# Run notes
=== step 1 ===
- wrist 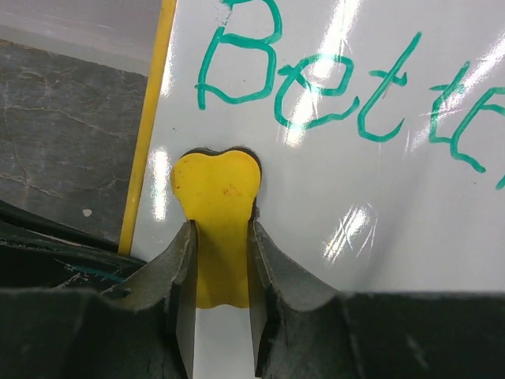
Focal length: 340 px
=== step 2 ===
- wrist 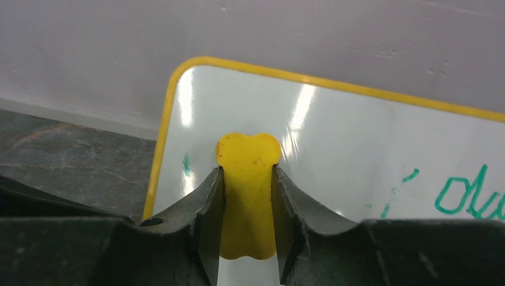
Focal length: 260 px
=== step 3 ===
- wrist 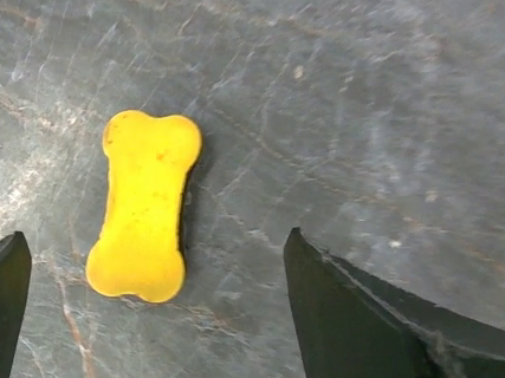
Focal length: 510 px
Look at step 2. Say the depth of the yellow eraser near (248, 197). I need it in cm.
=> 14.4 centimetres
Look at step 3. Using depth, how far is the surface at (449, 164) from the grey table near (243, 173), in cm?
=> 8.2 centimetres
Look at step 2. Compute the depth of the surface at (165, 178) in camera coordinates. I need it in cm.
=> 18.3 centimetres
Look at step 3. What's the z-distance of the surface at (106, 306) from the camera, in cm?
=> 20.8 centimetres
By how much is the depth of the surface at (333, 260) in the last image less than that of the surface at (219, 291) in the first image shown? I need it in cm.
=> 3.4 centimetres
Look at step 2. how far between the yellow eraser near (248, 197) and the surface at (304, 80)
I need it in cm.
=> 9.1 centimetres
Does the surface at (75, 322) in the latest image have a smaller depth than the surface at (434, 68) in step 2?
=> yes
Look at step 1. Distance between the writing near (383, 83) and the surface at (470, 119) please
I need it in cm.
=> 4.3 centimetres
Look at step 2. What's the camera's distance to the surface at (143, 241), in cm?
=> 4.4 centimetres
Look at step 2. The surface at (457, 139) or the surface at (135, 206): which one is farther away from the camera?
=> the surface at (135, 206)
